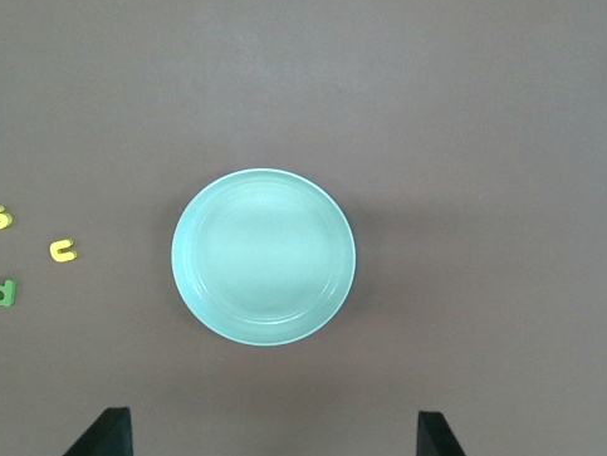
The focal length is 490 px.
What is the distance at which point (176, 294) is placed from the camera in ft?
1.833

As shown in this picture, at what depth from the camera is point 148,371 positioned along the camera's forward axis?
57.7cm

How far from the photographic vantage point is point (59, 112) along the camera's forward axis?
0.517 meters

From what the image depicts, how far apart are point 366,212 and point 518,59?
0.746 ft

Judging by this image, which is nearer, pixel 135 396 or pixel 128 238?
pixel 128 238

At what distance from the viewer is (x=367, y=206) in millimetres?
542

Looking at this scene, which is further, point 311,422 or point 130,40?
point 311,422

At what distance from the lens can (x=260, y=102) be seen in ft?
1.705

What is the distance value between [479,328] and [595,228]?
0.576ft

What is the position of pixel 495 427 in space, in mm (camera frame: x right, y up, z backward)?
(242, -252, -596)

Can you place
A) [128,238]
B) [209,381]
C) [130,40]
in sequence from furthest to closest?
[209,381]
[128,238]
[130,40]

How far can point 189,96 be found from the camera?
517mm

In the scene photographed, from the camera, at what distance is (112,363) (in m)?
0.574

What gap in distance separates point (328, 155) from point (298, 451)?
0.368m

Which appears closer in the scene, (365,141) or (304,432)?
(365,141)

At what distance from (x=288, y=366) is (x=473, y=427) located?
0.247m

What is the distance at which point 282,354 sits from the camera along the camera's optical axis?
0.576 metres

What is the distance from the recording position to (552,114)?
1.727 ft

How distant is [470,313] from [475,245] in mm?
82

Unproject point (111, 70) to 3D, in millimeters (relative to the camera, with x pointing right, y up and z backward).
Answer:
(-199, 163, -511)

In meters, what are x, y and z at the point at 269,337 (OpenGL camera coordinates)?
(-0.038, -0.125, -0.552)

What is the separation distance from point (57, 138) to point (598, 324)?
0.657 m

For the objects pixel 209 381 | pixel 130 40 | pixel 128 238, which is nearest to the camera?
pixel 130 40
